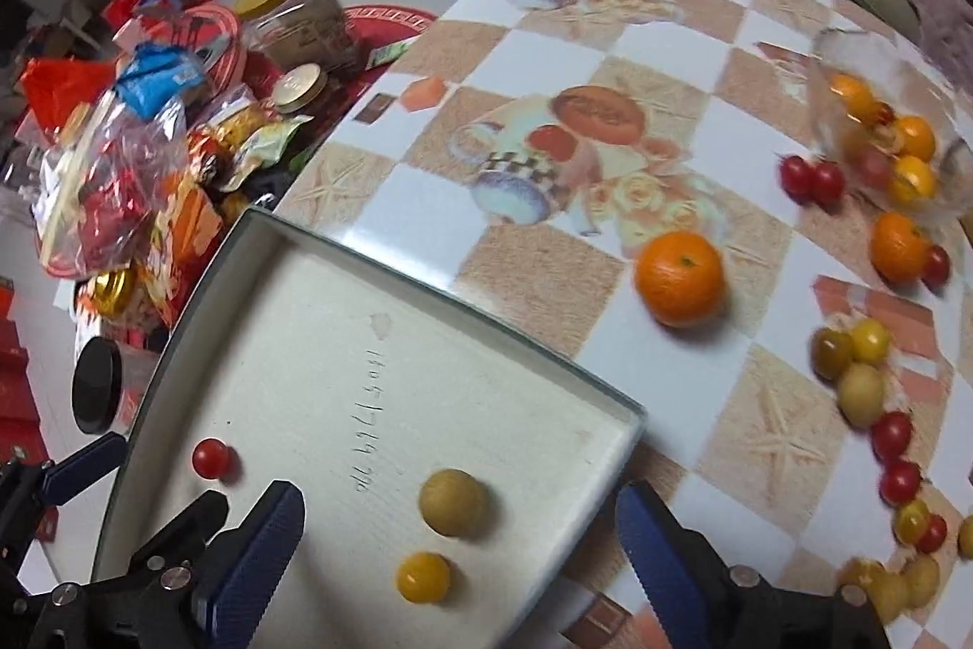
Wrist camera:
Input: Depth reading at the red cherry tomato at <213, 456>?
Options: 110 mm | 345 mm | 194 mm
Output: 194 mm
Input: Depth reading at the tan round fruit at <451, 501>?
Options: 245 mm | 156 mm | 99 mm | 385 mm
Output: 156 mm
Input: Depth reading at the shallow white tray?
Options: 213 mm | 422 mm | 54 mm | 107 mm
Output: 213 mm
